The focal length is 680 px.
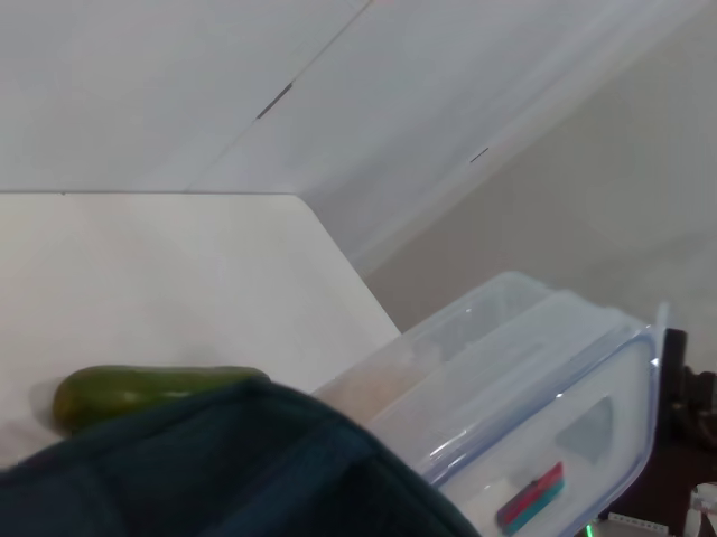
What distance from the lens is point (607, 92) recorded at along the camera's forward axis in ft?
5.163

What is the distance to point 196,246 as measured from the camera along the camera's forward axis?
1.994 feet

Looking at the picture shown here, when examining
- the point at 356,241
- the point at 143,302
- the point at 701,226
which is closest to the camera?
the point at 143,302

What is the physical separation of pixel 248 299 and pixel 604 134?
123.8 cm

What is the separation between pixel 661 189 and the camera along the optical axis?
5.172 ft

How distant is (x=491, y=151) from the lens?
1.368 m

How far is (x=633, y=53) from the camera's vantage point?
1.413 metres

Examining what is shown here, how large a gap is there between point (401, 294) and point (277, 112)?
1.265 m

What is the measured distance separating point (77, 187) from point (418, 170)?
68.6cm

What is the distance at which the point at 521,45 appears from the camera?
85.9 centimetres

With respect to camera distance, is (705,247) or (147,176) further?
(705,247)

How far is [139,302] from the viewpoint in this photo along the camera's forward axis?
505mm

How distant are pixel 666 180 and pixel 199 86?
53.29 inches

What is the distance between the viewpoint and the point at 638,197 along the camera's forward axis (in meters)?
1.596

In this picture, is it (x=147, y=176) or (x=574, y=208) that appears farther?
(x=574, y=208)

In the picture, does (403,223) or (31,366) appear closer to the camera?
(31,366)

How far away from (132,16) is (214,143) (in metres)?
0.201

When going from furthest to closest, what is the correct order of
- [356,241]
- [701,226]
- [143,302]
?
1. [701,226]
2. [356,241]
3. [143,302]

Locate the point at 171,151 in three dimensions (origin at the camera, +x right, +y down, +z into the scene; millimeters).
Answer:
(-146, -98, 558)

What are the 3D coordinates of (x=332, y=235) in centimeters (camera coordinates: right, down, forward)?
(-3.3, -6.1, 115.1)

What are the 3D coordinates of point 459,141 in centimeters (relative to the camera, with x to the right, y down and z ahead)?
(17.7, -21.4, 111.9)

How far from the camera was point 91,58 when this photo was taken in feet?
1.320

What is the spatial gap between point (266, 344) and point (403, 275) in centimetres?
125.3
